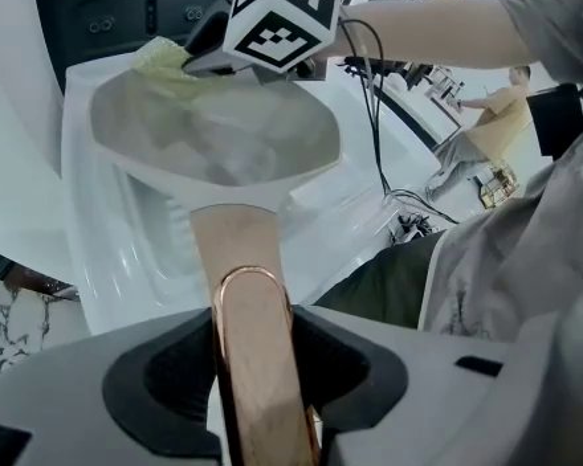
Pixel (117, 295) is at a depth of 116 millimeters.
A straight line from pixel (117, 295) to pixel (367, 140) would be 536 millimeters long.
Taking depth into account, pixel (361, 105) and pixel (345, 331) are 559 millimeters apart.
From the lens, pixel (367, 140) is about 451 millimeters away.
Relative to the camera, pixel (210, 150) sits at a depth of 263 millimeters.
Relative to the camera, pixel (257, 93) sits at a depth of 275 millimeters.
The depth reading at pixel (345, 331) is 81 millimeters.
